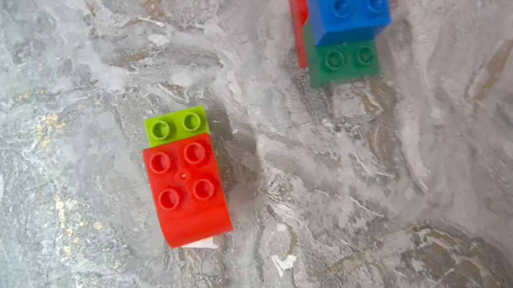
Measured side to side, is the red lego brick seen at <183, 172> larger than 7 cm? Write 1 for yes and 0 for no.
0
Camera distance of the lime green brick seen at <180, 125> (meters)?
About 0.184 m from the camera.
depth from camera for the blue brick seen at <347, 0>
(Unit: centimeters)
Somewhere near 15.9 cm.
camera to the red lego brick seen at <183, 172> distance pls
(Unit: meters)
The depth is 0.169 m.
